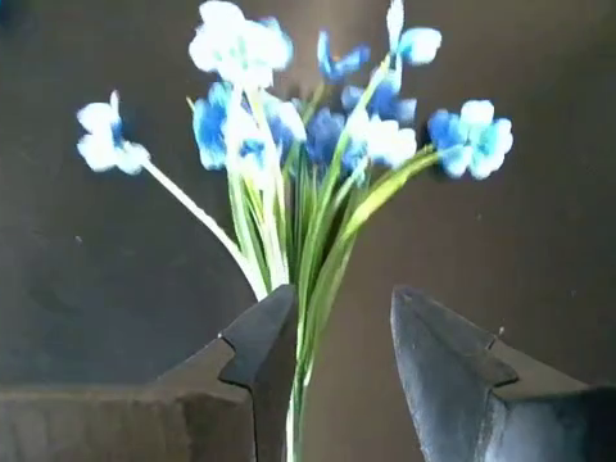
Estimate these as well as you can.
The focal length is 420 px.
- What's the distance to point column 456, row 109 from the camera position? I need it in cm. Just the number.
= 24.1
- depth from camera for point column 556, row 157
I need it in cm. Just the number.
= 25.3
- Distance from camera: which is greater, point column 148, row 290 or point column 218, row 132?
= point column 148, row 290
- Let me check the distance from point column 148, row 290 to point column 218, row 132. I need it in cm. Just the number.
= 8.8
- What depth does the camera see point column 68, row 36 at? I need it in cm. Just the number.
= 20.5
